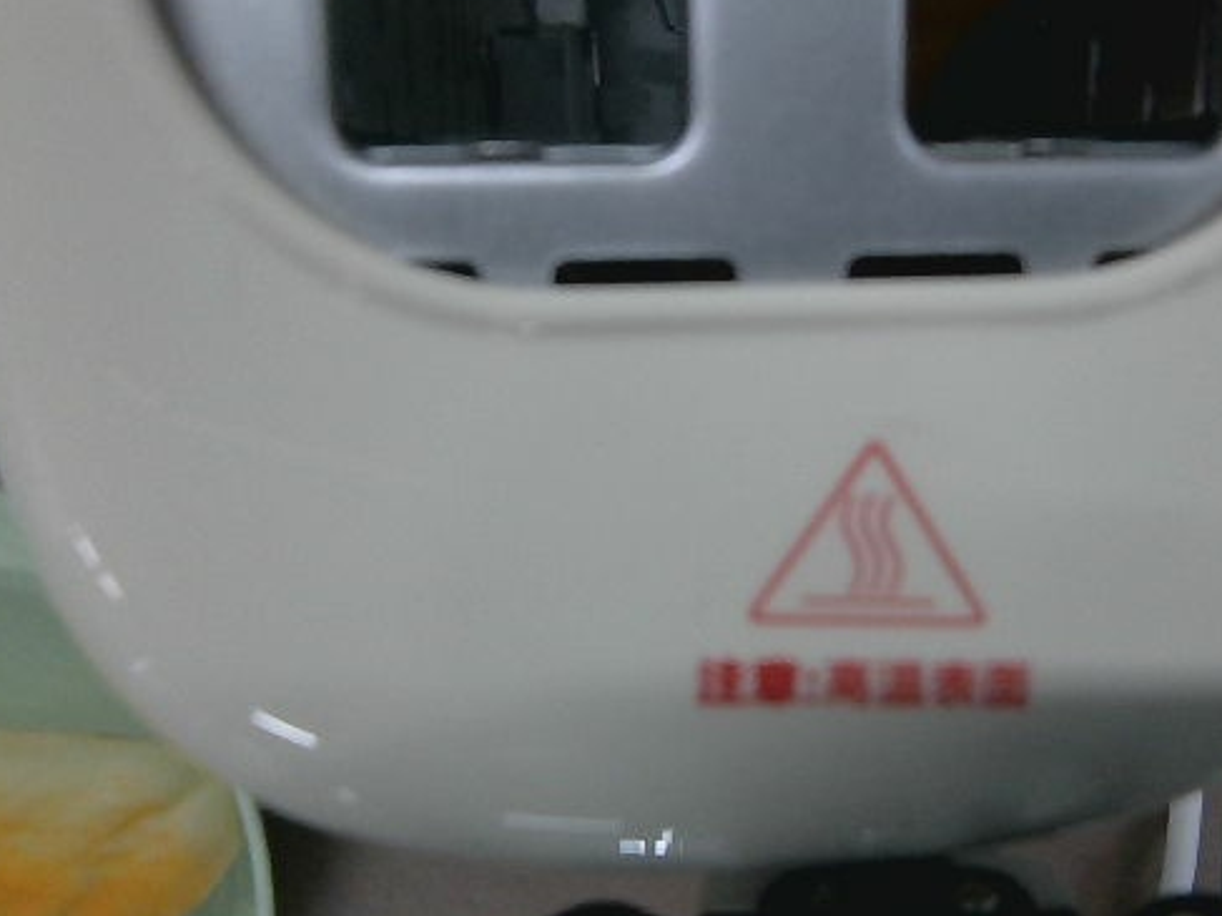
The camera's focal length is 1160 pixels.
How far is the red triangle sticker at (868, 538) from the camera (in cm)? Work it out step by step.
Real size ≈ 1.4 cm
Endpoints: (868, 445), (868, 628)
Size in pixels = 628 − 445 = 183 px
Distance from the camera = focal length × real size / size in pixels = 1160 × 1.4 / 183 = 8.9 cm
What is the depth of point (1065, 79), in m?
0.104
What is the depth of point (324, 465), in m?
0.085
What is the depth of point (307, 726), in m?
0.089
